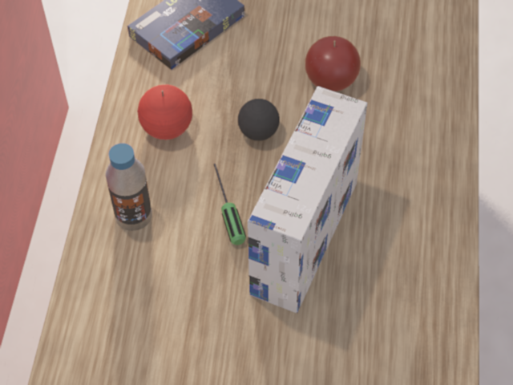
**Question:** I want to know how far the bottle located at (128, 188) is from the camera. Report lengths in meters. Tell me briefly.
**Answer:** It's 1.21 m away.

**Question:** the camera and the screwdriver located at (232, 219) less than 0.77 m apart?
**Answer:** no

**Question:** how far away is the box located at (183, 27) from the camera in this shot
Report lengths in meters. Tell me briefly.
**Answer:** I'd estimate 1.45 m.

**Question:** Is it the point at (159, 15) or the point at (67, 336) that's farther from the camera? Tell me briefly.
**Answer:** The point at (159, 15), by depth.

**Question:** Find the depth of the point at (52, 276). Report lengths in meters. Tell me briefly.
**Answer:** Somewhere near 2.22 m.

**Question:** how far is the screwdriver located at (232, 219) from the box located at (183, 27) in real life
Report lengths in meters. Tell me briefly.
**Answer:** I get 0.33 m.

**Question:** What depth would a depth sensor at the camera report for the point at (12, 139) in meters? Tell me briefly.
**Answer:** About 2.07 m.

**Question:** the camera and the point at (336, 189) more than 2.2 m apart?
**Answer:** no

